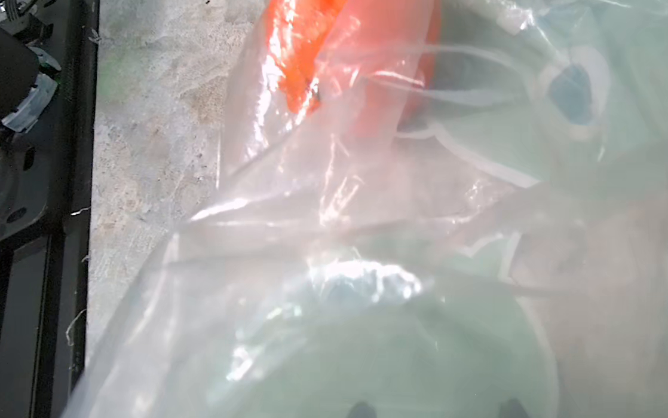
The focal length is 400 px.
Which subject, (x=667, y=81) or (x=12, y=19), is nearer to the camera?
(x=667, y=81)

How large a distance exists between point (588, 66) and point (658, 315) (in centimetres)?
9.5

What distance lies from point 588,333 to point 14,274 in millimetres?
263

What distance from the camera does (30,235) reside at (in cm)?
24.0

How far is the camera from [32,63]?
273 mm

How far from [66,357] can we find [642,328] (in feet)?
0.751

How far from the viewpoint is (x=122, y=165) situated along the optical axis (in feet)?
0.813

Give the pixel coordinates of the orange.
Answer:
(338, 4)

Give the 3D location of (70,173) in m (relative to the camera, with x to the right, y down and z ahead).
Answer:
(-0.137, -0.019, 0.256)

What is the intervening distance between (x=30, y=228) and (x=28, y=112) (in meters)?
0.072

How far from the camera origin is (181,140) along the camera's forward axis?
0.782 ft

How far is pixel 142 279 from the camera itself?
0.673 feet

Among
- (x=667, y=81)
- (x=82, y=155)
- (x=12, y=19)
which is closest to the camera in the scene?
(x=667, y=81)

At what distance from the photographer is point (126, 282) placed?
0.211 metres

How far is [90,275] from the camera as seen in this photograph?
0.726 feet

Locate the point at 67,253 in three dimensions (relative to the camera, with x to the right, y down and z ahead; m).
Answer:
(-0.125, 0.019, 0.233)

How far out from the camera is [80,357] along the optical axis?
7.96 inches
